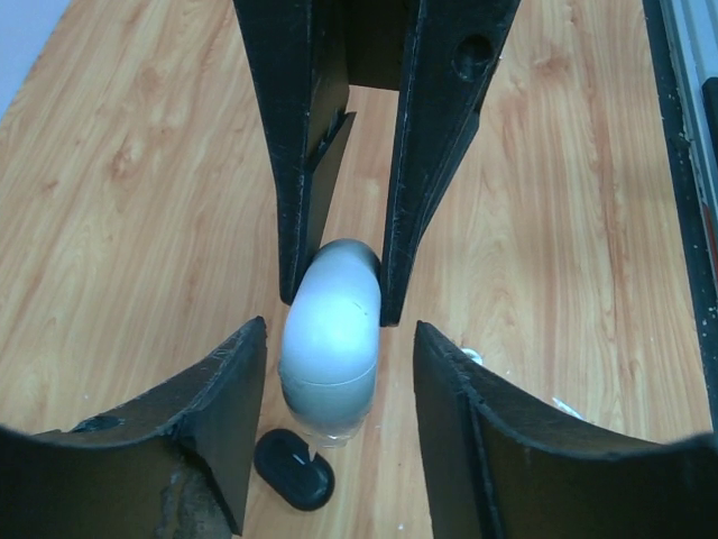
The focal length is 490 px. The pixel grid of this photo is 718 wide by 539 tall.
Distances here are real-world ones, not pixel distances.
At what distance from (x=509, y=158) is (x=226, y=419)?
1.529ft

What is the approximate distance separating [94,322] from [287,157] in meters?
0.367

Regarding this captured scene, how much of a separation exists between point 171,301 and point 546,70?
47.4cm

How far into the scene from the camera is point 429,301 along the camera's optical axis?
0.429 metres

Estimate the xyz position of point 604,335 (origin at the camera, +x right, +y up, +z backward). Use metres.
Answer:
(0.209, -0.056, -0.418)

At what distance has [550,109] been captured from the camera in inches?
20.76

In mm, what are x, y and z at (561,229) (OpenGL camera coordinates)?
(191, 38, -463)

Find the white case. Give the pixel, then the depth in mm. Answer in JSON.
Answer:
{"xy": [331, 338], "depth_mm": 110}

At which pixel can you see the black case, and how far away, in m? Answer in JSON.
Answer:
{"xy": [293, 475], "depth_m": 0.343}

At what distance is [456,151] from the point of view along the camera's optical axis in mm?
122

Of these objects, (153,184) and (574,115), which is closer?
(153,184)

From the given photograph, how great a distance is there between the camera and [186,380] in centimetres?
9.5

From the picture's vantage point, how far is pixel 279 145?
0.123 m

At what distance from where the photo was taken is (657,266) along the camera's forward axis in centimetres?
44.8

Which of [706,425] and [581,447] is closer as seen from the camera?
[581,447]

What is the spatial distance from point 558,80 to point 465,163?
16.4 centimetres

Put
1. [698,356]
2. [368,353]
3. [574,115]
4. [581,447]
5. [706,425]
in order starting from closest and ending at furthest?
[581,447], [368,353], [706,425], [698,356], [574,115]

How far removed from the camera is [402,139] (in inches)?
4.65

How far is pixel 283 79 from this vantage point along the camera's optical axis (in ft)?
0.376
